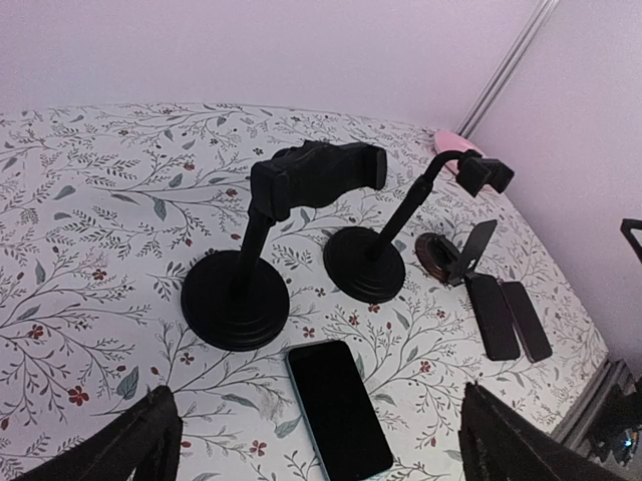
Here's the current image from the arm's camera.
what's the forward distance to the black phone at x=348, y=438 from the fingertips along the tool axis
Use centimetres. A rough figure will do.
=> About 11 centimetres, forward only.
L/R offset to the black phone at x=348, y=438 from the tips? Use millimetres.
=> Best guess: 28 millimetres right.
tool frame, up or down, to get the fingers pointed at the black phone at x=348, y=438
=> Move down.
